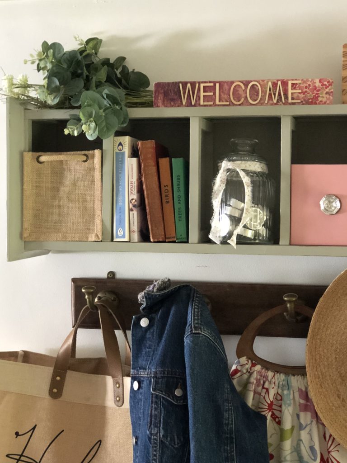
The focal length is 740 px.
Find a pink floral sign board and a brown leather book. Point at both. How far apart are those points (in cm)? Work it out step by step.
Pink floral sign board: at (244, 92), depth ≈ 126.6 cm
Brown leather book: at (152, 186), depth ≈ 129.6 cm
Difference across the image ≈ 22.5 cm
Depth difference = 129.6 − 126.6 = 3.0 cm
Total distance = √(difference across the image² + depth difference²) = √(22.5² + 3.0²) = 22.7 cm
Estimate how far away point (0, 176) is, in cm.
151.8
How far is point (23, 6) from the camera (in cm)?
149.1
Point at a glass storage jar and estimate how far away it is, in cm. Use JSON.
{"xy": [249, 192], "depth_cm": 124.9}
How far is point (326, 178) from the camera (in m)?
1.241
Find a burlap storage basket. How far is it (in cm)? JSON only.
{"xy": [62, 196], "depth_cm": 133.5}
